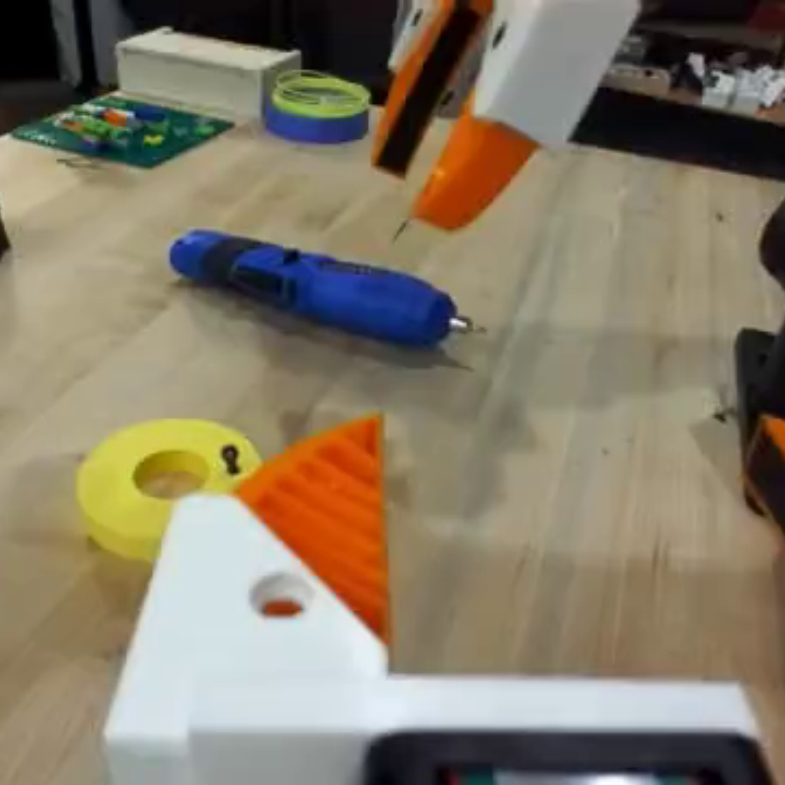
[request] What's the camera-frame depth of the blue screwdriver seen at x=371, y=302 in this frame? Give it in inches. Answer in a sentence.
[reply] In camera coordinates, the blue screwdriver seen at x=371, y=302 has a depth of 20in.
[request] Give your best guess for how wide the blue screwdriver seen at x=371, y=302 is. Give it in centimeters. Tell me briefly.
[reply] The blue screwdriver seen at x=371, y=302 is approximately 4cm in width.
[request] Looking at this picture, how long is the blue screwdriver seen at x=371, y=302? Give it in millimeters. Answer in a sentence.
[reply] In real life, the blue screwdriver seen at x=371, y=302 is about 218mm long.
